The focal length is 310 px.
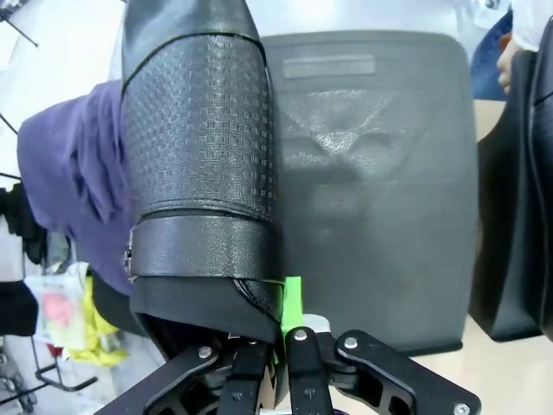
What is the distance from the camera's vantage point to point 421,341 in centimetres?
22.1

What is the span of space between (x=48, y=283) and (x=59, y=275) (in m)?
0.086

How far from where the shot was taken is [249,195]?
112 mm

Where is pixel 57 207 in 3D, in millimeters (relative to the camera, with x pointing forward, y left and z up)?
(666, 560, 13)

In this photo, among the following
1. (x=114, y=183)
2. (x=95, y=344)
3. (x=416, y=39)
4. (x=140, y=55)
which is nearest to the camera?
(x=140, y=55)

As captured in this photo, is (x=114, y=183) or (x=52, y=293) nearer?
(x=114, y=183)

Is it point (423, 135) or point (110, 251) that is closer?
point (423, 135)

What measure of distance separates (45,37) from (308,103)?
7.358ft

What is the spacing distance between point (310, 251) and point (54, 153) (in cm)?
61.6

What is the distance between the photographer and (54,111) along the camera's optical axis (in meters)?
0.530

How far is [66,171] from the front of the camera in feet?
1.817

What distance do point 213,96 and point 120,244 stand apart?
0.716 metres

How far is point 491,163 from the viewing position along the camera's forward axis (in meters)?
0.235

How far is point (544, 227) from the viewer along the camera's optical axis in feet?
0.586

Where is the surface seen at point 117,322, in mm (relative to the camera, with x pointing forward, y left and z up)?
(871, 507, -345)

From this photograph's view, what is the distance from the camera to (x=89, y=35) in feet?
4.402

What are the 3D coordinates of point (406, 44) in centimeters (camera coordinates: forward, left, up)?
(18.7, -9.1, 11.9)

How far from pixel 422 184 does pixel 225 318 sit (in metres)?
0.162

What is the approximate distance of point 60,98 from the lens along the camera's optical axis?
1.328 m

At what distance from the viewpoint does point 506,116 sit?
20.0 cm

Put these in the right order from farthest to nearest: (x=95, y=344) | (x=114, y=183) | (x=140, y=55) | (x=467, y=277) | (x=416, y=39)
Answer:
1. (x=95, y=344)
2. (x=114, y=183)
3. (x=467, y=277)
4. (x=416, y=39)
5. (x=140, y=55)

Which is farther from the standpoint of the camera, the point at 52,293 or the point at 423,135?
the point at 52,293
